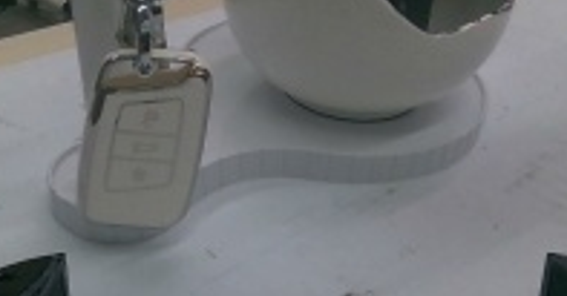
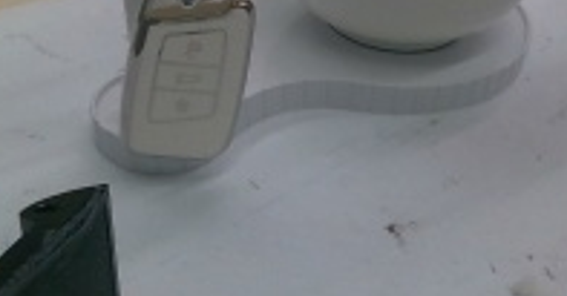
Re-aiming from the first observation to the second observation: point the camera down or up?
down
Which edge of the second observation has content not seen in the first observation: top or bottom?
bottom
